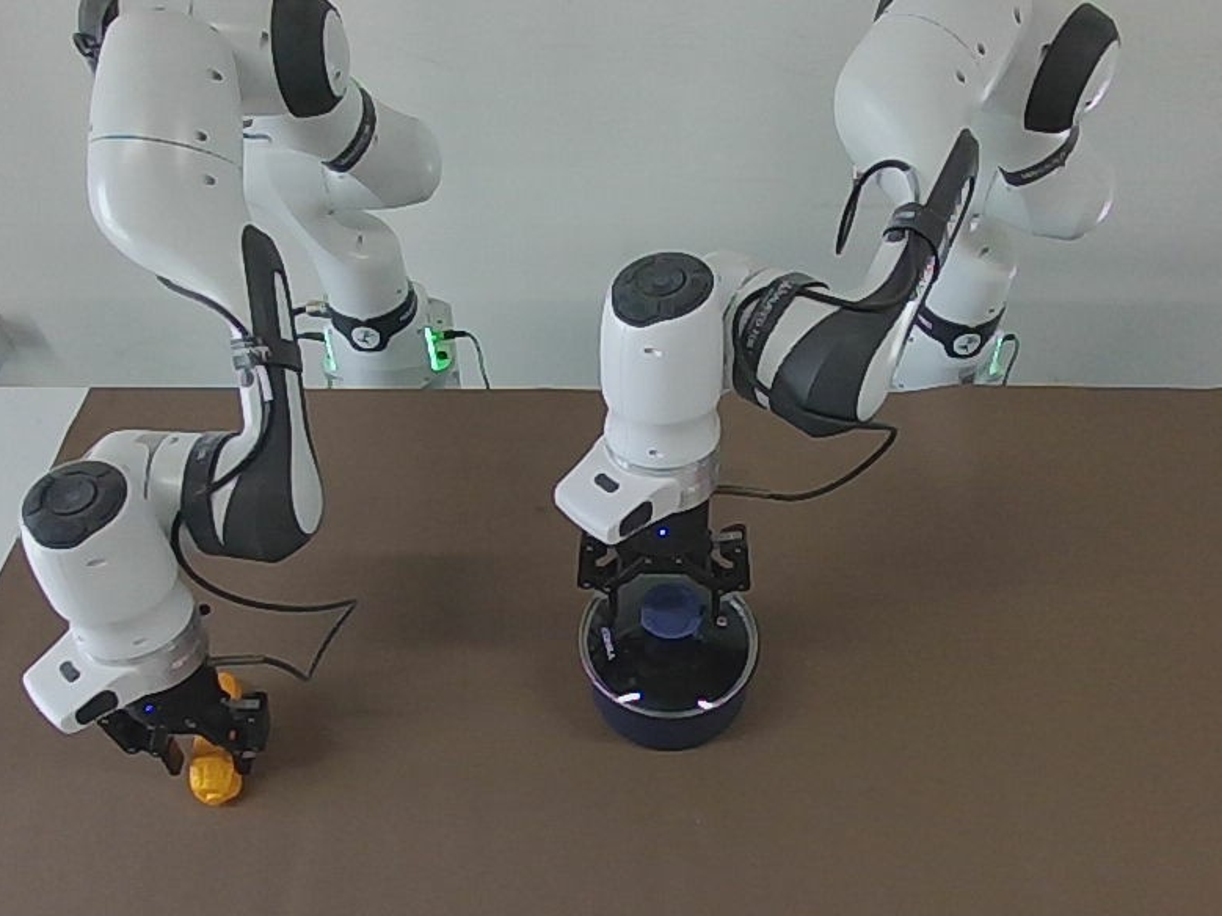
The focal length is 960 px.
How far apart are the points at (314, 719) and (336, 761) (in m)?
0.06
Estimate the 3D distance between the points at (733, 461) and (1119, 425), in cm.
49.1
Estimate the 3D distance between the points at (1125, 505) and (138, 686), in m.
1.04
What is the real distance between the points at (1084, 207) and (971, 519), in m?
0.38
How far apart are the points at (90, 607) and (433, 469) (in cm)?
52.8
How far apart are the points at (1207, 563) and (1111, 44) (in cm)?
57.5
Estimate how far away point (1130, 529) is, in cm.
111.0
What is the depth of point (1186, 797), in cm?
92.2
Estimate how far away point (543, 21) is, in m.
1.49
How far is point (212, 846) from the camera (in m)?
0.88
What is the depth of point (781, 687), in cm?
99.0
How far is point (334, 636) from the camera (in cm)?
101.6
